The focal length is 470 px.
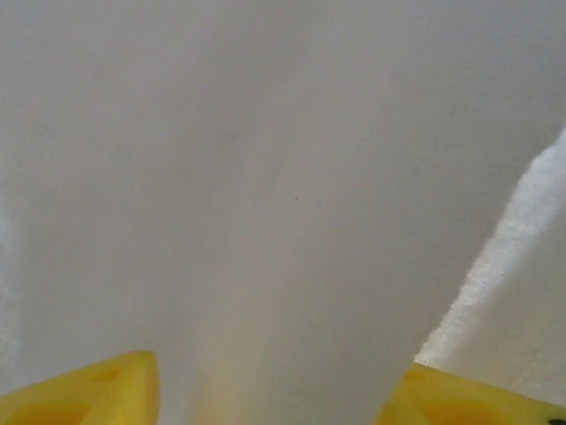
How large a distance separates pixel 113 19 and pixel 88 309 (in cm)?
9.6

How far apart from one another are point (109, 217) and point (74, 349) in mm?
40

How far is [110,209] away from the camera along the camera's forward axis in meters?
0.144

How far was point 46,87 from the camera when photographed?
0.141 meters

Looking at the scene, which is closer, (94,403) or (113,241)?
(94,403)

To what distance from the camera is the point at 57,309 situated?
133 mm

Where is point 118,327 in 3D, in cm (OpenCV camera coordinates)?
(-5.0, 3.5, 13.9)

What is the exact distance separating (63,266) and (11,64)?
6.6 cm

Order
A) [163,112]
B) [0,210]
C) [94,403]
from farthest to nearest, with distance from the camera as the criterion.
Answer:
[163,112] → [0,210] → [94,403]

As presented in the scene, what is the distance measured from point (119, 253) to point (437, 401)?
10.3 cm

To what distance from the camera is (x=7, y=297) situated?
129 millimetres

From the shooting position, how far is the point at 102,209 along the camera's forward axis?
0.143 metres

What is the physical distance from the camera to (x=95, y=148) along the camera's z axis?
144 millimetres

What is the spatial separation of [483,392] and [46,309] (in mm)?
115

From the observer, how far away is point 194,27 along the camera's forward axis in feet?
0.531

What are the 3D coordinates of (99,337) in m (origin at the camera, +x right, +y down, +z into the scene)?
(-0.055, 0.037, 0.136)

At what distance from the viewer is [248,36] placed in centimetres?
16.6

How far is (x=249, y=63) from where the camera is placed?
16.6 cm

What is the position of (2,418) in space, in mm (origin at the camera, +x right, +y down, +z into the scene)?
(-40, 30, 64)

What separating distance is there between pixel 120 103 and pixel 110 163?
2.0 cm

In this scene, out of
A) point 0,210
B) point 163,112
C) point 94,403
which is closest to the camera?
point 94,403

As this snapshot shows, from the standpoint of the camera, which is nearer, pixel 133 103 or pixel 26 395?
pixel 26 395

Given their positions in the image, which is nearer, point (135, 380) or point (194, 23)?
point (135, 380)
